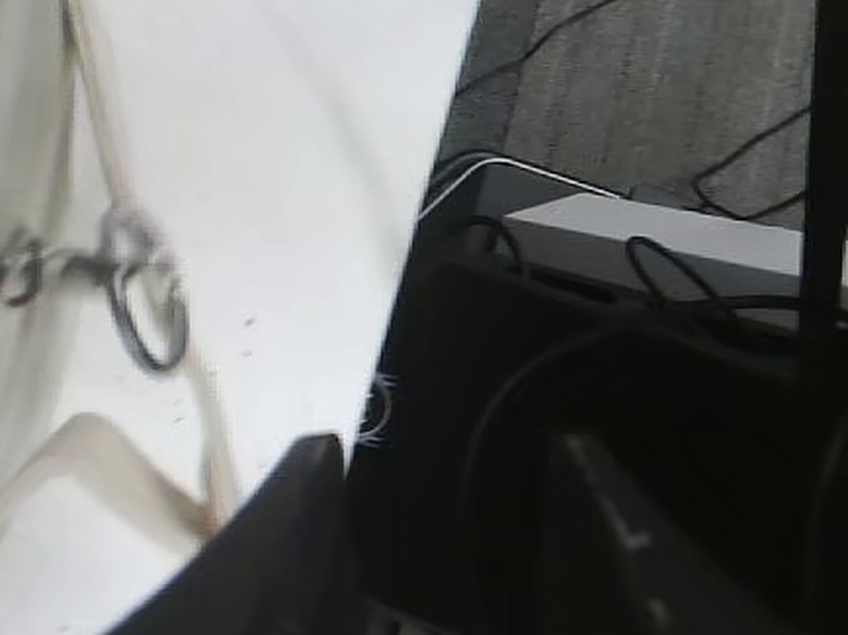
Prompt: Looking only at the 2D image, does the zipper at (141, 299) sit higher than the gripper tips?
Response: yes

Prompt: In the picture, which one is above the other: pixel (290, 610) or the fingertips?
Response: the fingertips

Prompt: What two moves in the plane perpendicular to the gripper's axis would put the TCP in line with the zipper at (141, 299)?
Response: left 7.5cm and down 2.4cm

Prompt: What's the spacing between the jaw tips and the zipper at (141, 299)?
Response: 14.6cm

